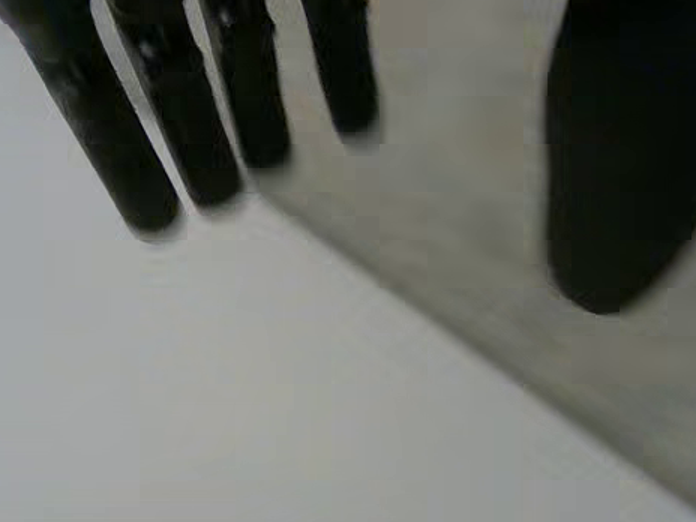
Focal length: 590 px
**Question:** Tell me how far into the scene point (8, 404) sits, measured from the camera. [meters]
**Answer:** approx. 0.543 m

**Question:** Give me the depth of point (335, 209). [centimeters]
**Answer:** approx. 61.6 cm

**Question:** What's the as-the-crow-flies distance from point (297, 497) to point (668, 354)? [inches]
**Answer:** approx. 13.5 in

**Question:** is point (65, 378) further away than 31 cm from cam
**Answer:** yep

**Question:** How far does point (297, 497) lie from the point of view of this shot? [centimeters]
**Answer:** approx. 50.1 cm

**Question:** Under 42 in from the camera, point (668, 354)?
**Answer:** yep

